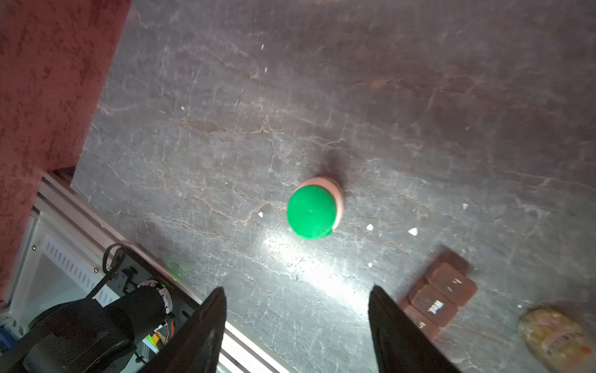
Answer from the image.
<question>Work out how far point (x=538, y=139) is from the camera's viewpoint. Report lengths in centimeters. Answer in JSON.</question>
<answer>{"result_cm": 21.6}</answer>
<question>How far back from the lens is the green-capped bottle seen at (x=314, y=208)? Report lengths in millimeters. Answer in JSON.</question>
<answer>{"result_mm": 164}</answer>
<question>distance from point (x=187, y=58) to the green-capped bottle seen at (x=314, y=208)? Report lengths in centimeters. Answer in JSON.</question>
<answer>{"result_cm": 29.2}</answer>
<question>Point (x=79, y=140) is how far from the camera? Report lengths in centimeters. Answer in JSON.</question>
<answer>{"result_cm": 40.9}</answer>
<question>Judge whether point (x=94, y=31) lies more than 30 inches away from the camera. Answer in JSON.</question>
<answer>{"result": false}</answer>
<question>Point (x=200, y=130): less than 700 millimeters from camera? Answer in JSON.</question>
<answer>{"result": true}</answer>
